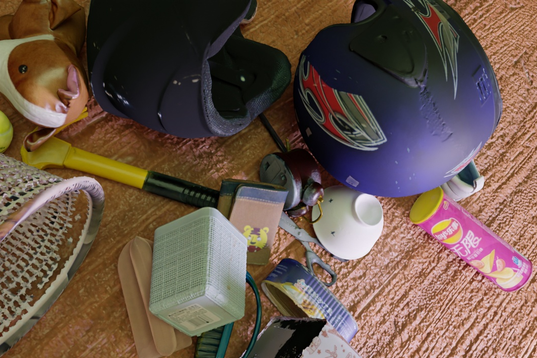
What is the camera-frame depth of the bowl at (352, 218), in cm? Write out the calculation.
Edge pixels: (359, 192), (337, 257)
Actual size parallel to the image plane ≈ 10.2 cm
Size in pixels = √((359 − 337)² + (257 − 192)²) = 69 px
Focal length ≈ 460 px
Distance from the camera = focal length × actual size / size in pixels = 460 × 10.2 / 69 = 68.0 cm
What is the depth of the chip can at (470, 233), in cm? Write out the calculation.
Edge pixels: (417, 198), (527, 281)
Actual size parallel to the image plane ≈ 22.8 cm
Size in pixels = √((527 − 417)² + (281 − 198)²) = 138 px
Distance from the camera = focal length × actual size / size in pixels = 460 × 22.8 / 138 = 76.0 cm
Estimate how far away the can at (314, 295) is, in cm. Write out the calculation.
Edge pixels: (271, 271), (349, 342)
Actual size parallel to the image plane ≈ 14.4 cm
Size in pixels = √((349 − 271)² + (342 − 271)²) = 105 px
Distance from the camera = focal length × actual size / size in pixels = 460 × 14.4 / 105 = 63.1 cm
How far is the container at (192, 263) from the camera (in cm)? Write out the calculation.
Edge pixels: (200, 208), (199, 335)
Actual size parallel to the image plane ≈ 14.8 cm
Size in pixels = √((200 − 199)² + (335 − 208)²) = 127 px
Distance from the camera = focal length × actual size / size in pixels = 460 × 14.8 / 127 = 53.6 cm
